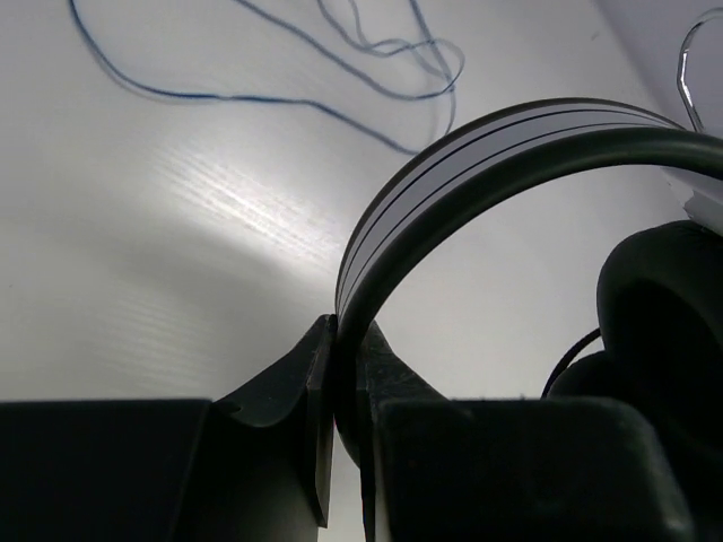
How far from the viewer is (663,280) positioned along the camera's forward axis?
0.462 feet

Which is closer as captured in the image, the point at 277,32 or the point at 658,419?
the point at 658,419

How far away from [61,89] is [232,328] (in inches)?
5.87

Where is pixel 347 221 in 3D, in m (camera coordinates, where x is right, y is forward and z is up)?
(-0.012, 0.313, 0.039)

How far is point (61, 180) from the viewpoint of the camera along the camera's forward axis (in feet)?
0.697

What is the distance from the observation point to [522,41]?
41.9 cm

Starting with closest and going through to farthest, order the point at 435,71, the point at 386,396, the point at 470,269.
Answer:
1. the point at 386,396
2. the point at 435,71
3. the point at 470,269

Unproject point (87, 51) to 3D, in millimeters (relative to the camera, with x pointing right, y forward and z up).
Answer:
(-137, 216, 111)

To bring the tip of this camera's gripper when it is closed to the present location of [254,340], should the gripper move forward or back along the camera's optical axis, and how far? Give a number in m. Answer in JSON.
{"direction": "forward", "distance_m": 0.127}

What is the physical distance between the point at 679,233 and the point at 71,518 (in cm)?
16.5

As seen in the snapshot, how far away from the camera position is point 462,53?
1.217ft

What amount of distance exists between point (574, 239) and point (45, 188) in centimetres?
48.1

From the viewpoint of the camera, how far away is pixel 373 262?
0.366 ft

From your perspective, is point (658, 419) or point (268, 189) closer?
point (658, 419)

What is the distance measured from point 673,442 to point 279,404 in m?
0.151

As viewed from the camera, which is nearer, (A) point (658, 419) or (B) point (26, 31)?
(A) point (658, 419)

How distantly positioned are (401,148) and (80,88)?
0.683 ft

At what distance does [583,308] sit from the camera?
1.682 feet

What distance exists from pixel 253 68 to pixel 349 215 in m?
0.111

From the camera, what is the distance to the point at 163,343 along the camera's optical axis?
244mm

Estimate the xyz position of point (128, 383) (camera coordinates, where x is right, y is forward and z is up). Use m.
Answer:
(-0.127, 0.235, -0.057)

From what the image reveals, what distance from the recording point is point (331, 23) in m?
0.295

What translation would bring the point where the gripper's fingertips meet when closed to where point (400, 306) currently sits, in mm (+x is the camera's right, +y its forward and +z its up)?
(34, 197, -7)

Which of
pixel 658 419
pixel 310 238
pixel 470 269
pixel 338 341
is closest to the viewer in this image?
pixel 338 341

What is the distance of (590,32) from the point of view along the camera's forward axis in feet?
1.611

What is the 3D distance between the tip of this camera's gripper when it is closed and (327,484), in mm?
57

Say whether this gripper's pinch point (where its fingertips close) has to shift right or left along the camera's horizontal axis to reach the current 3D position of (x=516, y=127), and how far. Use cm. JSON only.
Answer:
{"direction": "right", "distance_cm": 4.3}
